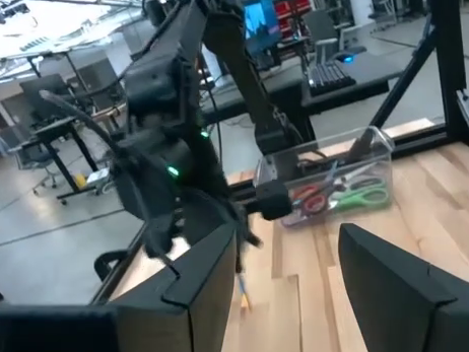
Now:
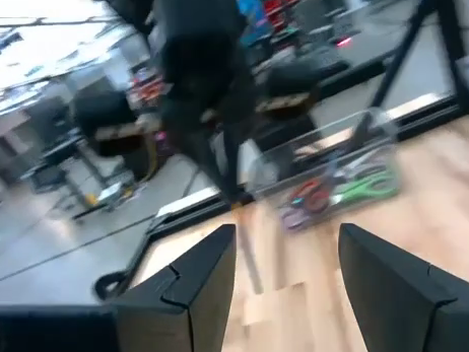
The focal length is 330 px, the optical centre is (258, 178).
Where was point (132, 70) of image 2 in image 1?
[133, 56]
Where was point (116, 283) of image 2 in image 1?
[115, 262]
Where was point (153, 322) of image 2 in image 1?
on the gripper
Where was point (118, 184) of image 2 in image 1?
[107, 169]
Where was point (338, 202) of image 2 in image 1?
[334, 207]
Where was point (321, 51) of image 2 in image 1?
[328, 64]
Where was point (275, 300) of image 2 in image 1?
[271, 288]
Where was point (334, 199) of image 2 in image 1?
[330, 204]
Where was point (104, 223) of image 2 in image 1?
[89, 206]
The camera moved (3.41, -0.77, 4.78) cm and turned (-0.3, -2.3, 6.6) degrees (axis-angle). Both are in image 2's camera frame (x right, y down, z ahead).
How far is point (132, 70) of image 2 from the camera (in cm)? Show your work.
Match in image 1: (133, 56)
Lens distortion: small
Without the rotation = (133, 56) rotated by (0.3, 2.3, -6.6) degrees = (135, 70)
Disparity in x = 135 - 132 = 3 px, too small to triangulate
Estimated depth ≈ 524.3 cm
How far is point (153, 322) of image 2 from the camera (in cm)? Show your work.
Match in image 1: it moves with the camera, so can't triangulate
Estimated depth ≈ 4.2 cm
